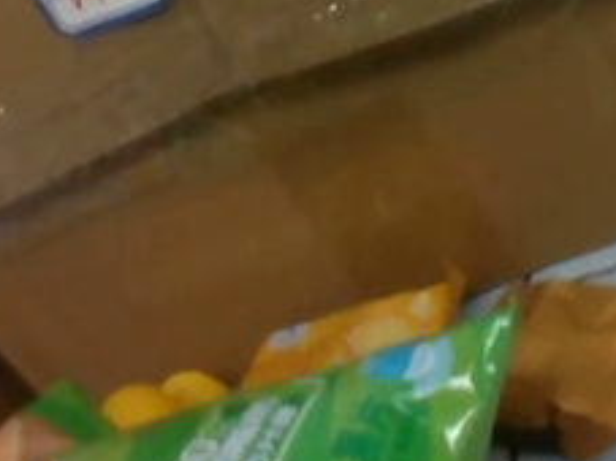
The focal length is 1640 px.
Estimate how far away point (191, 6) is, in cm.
43.2
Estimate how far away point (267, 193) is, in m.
0.477
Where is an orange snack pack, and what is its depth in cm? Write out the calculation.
Position in the image: (416, 305)
Edge pixels: (251, 368), (459, 298)
Size in the image = √((459 − 251)² + (368 − 298)²) = 219 px
Physical size ≈ 6.5 cm
Depth = focal length × physical size ÷ size in the image = 1640 × 6.5 ÷ 219 = 48.7 cm
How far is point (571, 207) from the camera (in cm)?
47.5
